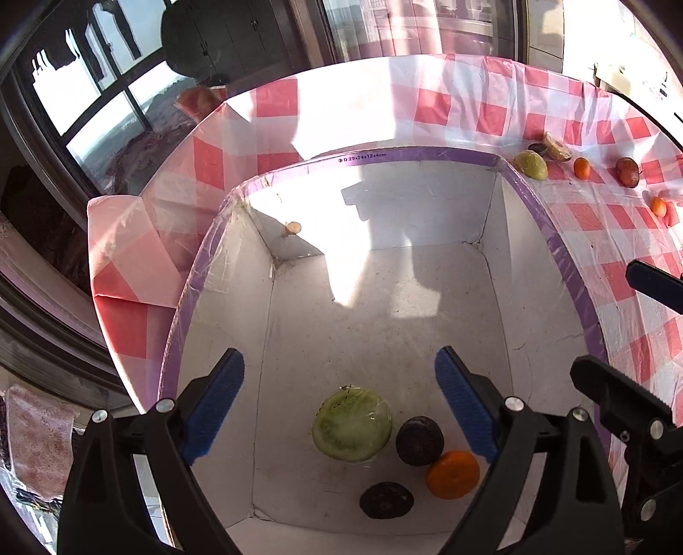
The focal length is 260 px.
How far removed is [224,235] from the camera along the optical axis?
205 millimetres

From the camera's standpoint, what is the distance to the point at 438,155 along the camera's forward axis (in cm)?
19.3

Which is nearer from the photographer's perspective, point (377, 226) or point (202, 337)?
point (202, 337)

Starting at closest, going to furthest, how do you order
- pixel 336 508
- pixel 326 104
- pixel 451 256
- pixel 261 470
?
pixel 336 508, pixel 261 470, pixel 451 256, pixel 326 104

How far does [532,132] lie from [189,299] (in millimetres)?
567

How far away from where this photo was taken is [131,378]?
12.0 centimetres

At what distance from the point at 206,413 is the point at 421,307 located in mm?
215

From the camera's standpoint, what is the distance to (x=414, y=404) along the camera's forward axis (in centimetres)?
20.3

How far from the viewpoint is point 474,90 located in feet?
0.93

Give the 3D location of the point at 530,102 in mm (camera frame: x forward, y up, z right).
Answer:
(283, 310, 329)

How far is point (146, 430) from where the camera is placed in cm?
5.3

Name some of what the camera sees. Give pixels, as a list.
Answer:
- purple-rimmed box (576, 273)

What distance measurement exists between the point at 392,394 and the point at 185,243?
226mm

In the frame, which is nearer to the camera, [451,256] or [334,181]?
[334,181]

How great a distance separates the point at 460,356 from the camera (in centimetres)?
21.4

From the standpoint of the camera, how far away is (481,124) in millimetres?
330

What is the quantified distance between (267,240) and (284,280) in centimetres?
5.0

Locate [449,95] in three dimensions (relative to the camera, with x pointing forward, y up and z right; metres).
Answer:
(0.296, 0.277, 0.163)
